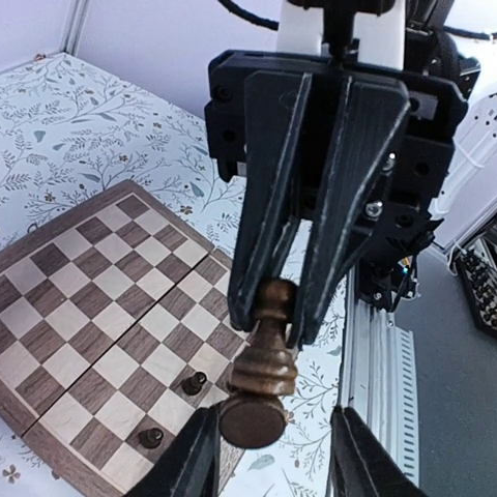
Prompt: Tell me how far into the scene the board at [85, 325] sits, measured from the camera. Give it in cm. A rough figure will do. Number only.
Response: 27

Prompt: so is the board at [85, 325] left of the tool tip or what
Return a boolean.
Response: True

